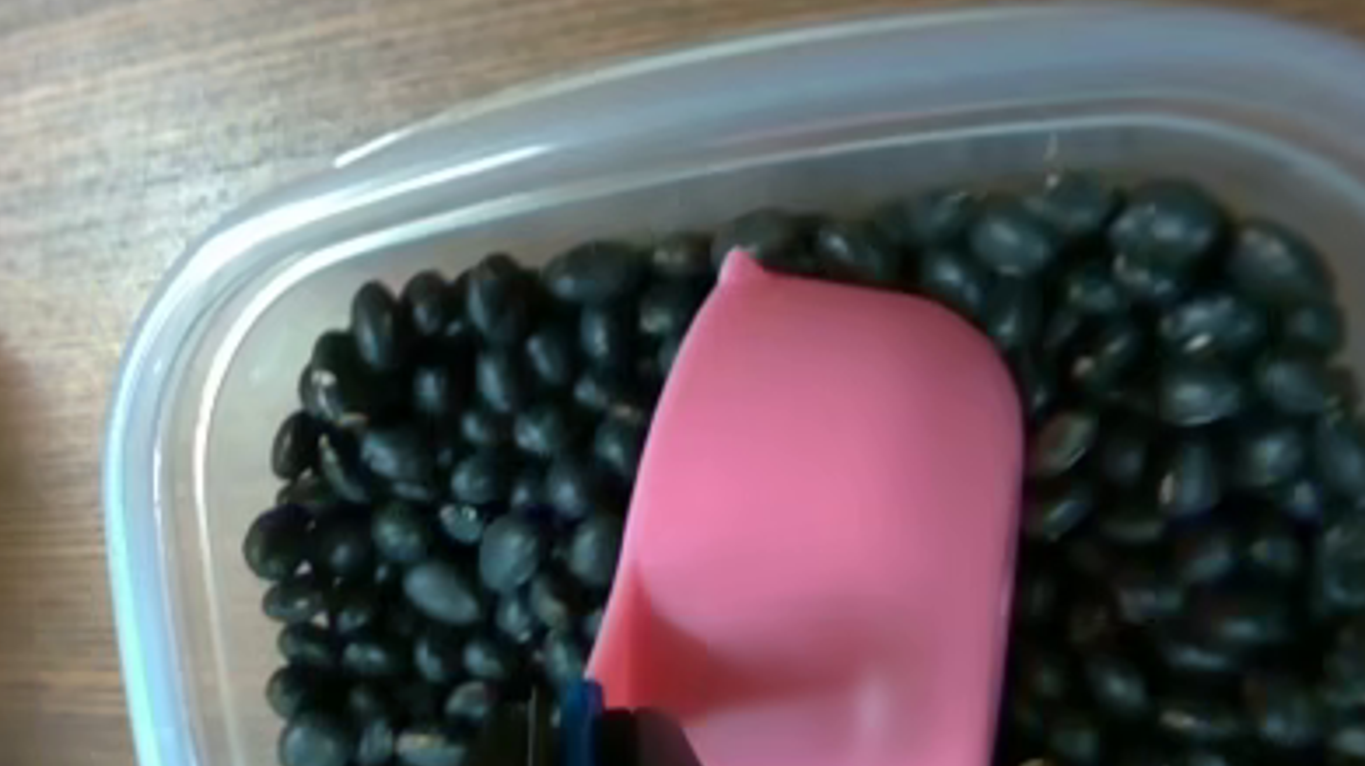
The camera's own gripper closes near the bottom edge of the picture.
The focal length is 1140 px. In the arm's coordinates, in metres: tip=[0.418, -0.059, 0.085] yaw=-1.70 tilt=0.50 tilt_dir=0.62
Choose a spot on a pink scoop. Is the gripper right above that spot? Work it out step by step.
Pink scoop: pixel (817, 571)
Going straight down, the gripper lands at: (667, 665)
Gap right in the picture ~ 0.014 m
Gap up in the picture ~ 0.009 m
Picture right, in the arm's axes = (cos(yaw), sin(yaw)) = (cos(-1.70), sin(-1.70)) = (-0.129, -0.992)
Picture up, in the arm's axes = (-sin(yaw), cos(yaw)) = (0.992, -0.129)
Move = gap right * picture right + gap up * picture up = 0.014 * (-0.129, -0.992) + 0.009 * (0.992, -0.129) = (0.007, -0.015) m
New position = tip + move = (0.418, -0.059) + (0.007, -0.015) = (0.425, -0.074) m
Distance to move = sqrt(0.007**2 + (-0.015)**2) = 0.017 m
Lined up (within 0.02 m)? 0.017 < 0.02, so yes
